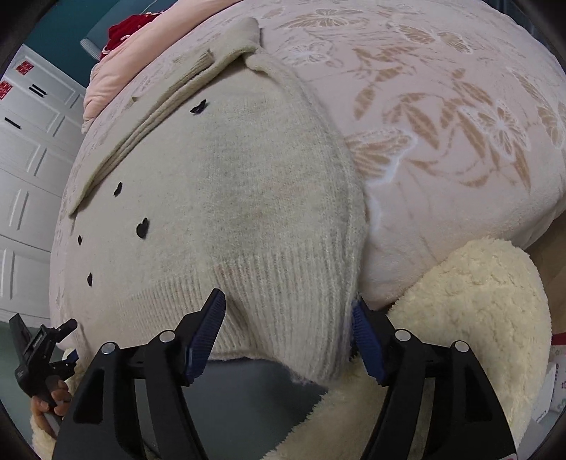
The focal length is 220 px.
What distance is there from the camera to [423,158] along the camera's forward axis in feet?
0.36

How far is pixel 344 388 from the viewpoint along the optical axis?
0.10 metres

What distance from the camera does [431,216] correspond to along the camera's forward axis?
106 mm

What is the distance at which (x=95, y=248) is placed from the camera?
0.736 feet

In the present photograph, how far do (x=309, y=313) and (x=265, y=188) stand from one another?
3.13 inches

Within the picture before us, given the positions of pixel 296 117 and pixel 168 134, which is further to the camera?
pixel 168 134

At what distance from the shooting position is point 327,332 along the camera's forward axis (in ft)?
0.33

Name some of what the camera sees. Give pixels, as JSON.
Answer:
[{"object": "teal wall", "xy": [71, 39]}]

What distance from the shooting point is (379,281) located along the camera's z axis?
0.380 ft

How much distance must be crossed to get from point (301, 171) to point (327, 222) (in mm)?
37

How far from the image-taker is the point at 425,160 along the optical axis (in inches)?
4.28

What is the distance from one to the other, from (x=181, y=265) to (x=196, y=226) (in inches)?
1.23

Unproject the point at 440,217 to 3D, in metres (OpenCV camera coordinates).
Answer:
(0.091, -0.012, 0.104)

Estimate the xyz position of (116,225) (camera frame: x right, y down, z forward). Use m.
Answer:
(-0.203, -0.015, 0.208)

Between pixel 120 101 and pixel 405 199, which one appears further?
pixel 120 101

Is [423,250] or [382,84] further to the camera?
[382,84]

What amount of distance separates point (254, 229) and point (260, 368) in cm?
11.0

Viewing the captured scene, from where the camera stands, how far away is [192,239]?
147mm
